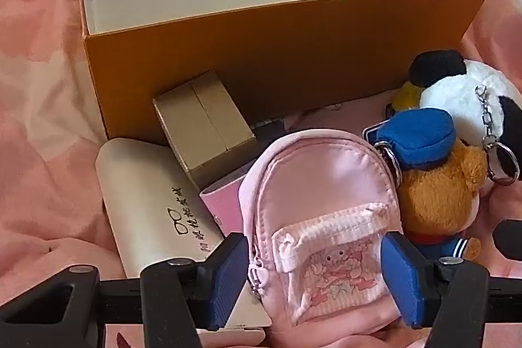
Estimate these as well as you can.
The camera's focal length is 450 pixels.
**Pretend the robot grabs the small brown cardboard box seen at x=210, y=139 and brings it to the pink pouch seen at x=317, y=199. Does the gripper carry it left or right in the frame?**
right

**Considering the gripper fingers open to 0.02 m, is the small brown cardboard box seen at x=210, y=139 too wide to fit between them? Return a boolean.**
true

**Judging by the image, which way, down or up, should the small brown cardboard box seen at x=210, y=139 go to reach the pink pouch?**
down

